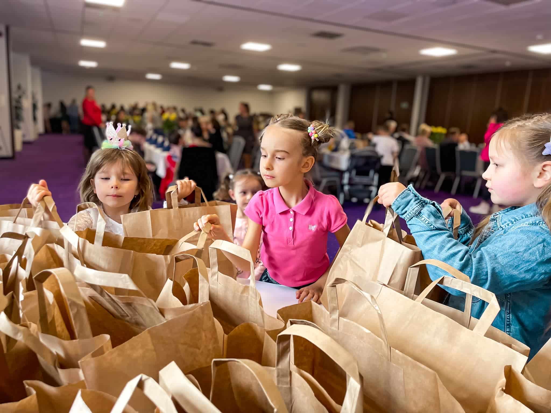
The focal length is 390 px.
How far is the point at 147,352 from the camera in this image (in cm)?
62

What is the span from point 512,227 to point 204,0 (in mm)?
4990

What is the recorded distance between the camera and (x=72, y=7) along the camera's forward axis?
222 inches

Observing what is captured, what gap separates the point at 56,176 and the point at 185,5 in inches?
135

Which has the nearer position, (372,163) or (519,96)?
(372,163)

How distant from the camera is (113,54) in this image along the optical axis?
33.2 feet

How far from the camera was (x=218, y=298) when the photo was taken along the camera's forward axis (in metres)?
0.81

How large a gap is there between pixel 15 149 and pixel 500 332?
10974mm

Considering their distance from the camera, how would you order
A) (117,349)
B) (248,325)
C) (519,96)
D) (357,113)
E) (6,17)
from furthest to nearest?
(357,113) > (519,96) > (6,17) > (248,325) > (117,349)

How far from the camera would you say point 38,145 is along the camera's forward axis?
36.7ft

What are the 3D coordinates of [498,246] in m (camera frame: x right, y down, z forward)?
(0.48, 0.09, 0.85)

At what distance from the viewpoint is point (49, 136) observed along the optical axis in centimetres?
1459

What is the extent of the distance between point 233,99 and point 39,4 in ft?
46.2

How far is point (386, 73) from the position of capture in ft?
36.4

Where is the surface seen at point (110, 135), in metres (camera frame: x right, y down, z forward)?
(-0.62, -0.27, 1.47)

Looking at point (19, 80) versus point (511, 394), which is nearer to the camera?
point (511, 394)

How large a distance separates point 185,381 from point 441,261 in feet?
1.62

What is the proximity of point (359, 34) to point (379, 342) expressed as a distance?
6.57 metres

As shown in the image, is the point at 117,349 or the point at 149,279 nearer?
the point at 117,349

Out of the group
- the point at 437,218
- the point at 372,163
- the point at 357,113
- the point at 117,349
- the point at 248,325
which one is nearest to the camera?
the point at 117,349

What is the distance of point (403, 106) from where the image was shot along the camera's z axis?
12.6 meters

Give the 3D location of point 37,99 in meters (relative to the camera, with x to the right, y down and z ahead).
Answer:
(-8.74, -3.93, 14.39)

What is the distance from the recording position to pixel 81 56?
1107 cm
